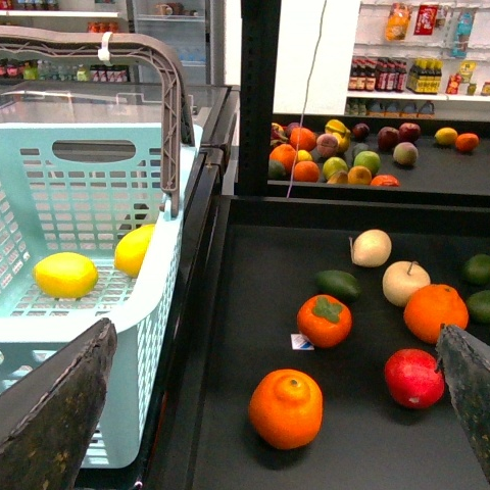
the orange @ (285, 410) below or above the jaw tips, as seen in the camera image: below
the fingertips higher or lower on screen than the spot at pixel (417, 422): higher
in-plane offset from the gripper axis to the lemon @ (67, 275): 21.4 centimeters to the left; 19.9 centimeters down
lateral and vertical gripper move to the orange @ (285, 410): 4.5 centimeters to the right; 33.9 centimeters down
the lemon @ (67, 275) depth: 48.3 centimeters
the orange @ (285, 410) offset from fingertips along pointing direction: 24.4 centimeters
